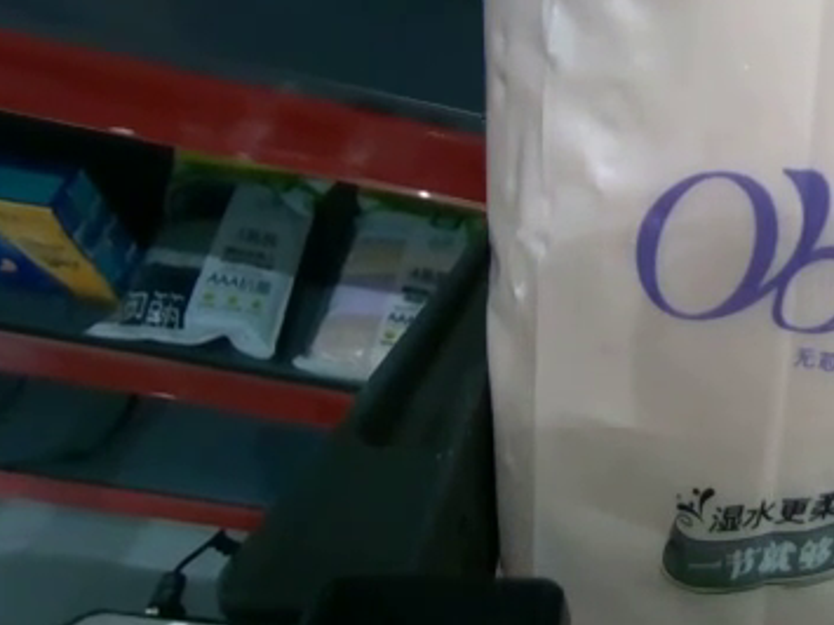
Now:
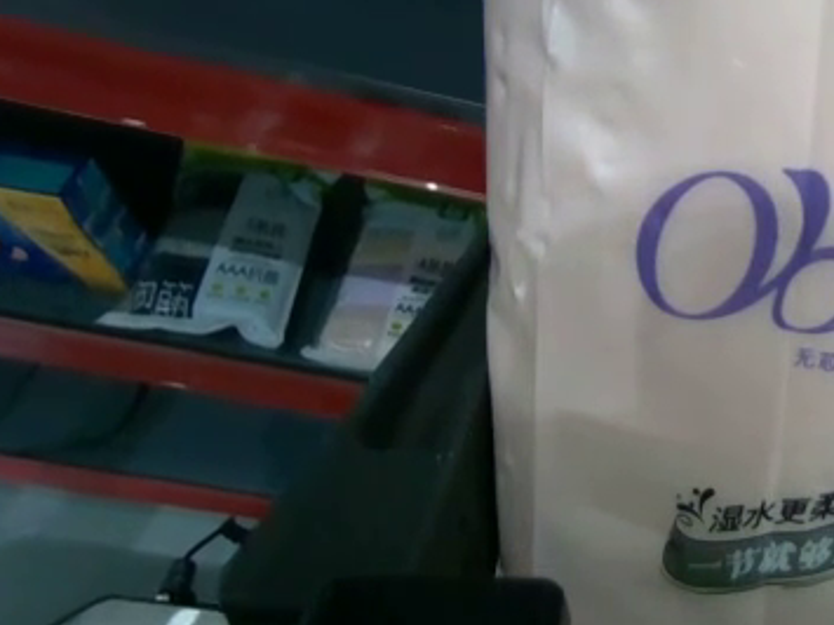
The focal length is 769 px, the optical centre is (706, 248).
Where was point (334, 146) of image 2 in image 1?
[327, 155]
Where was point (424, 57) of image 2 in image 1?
[417, 66]
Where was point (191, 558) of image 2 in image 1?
[181, 571]
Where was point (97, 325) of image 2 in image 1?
[87, 336]
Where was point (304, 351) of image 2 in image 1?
[296, 361]
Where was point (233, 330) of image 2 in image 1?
[225, 340]
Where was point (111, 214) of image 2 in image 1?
[101, 225]
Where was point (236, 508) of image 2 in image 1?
[226, 521]
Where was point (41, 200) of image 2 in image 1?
[31, 211]
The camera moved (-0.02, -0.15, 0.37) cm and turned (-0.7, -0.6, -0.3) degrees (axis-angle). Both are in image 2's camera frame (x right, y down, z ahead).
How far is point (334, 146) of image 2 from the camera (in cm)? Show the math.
Match in image 1: (327, 155)
Lens distortion: small
Without the rotation = (327, 155) rotated by (0.7, 0.6, 0.3) degrees = (337, 144)
Parallax in x = 337 - 334 = 3 px, too small to triangulate
Estimated depth: about 37.1 cm
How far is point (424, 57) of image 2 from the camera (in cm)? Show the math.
Match in image 1: (417, 66)
Lens distortion: small
Without the rotation = (417, 66) rotated by (0.7, 0.6, 0.3) degrees = (426, 55)
Parallax in x = 426 - 424 = 2 px, too small to triangulate
Estimated depth: about 38.0 cm
